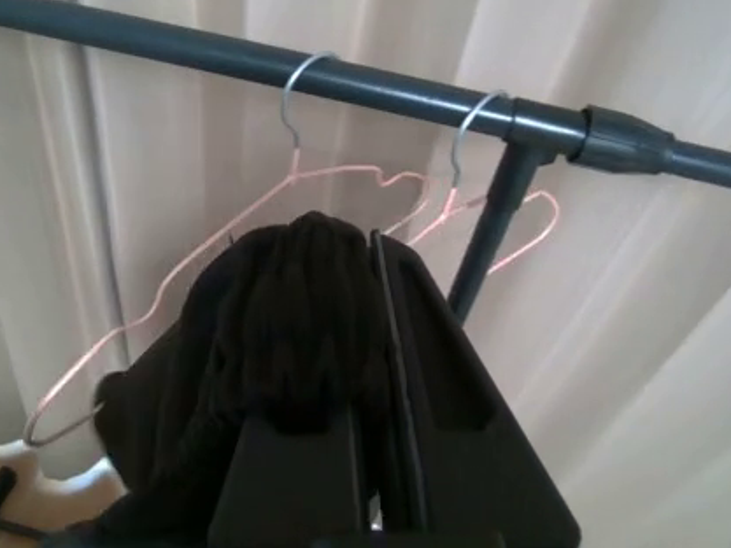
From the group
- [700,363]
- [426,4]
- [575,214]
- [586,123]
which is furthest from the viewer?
[700,363]

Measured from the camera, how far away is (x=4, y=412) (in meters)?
1.18

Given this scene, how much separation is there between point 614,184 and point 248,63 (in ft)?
1.59

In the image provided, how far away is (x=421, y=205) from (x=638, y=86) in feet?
0.86

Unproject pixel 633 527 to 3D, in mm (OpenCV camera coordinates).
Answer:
(548, 522, 1197)

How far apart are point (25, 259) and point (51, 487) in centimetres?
71.1

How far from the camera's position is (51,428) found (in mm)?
1152

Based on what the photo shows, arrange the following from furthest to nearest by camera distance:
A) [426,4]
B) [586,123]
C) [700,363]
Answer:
1. [700,363]
2. [426,4]
3. [586,123]

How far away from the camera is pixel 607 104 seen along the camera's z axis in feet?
1.92

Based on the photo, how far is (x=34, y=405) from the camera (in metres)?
1.09

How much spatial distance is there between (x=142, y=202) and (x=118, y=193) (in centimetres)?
3.4

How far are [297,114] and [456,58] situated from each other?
0.18 metres

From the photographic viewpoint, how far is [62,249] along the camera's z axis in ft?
2.71

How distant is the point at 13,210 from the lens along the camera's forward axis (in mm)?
792

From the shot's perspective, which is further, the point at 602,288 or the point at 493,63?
the point at 602,288

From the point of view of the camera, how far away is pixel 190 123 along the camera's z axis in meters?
0.68

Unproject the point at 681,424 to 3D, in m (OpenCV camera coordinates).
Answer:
(0.501, 0.241, 0.940)

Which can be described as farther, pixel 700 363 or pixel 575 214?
pixel 700 363

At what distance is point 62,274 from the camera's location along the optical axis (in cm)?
87.0

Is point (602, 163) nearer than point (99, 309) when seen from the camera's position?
Yes

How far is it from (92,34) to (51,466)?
122.6 centimetres

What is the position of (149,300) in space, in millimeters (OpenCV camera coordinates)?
(-341, 42, 871)

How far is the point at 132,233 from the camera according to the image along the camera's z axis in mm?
773
